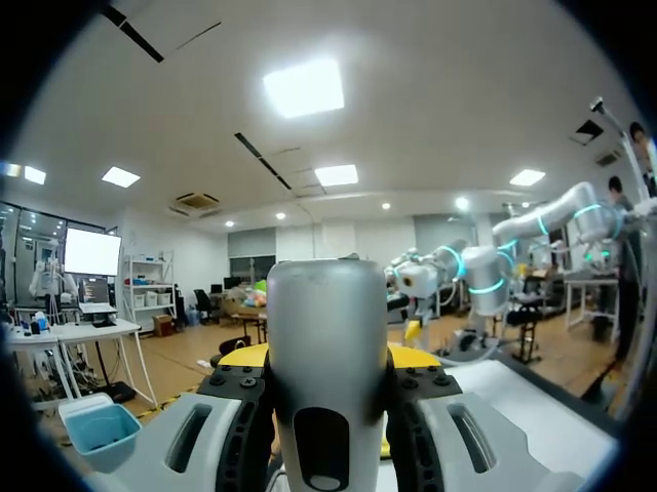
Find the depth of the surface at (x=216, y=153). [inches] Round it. 86 inches.
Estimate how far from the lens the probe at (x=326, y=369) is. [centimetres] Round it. 7 centimetres.
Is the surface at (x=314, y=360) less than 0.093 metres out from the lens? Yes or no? Yes.
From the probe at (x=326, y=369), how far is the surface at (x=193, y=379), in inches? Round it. 102 inches.
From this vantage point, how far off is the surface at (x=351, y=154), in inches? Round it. 104 inches.
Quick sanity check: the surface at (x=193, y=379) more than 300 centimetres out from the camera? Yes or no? No.
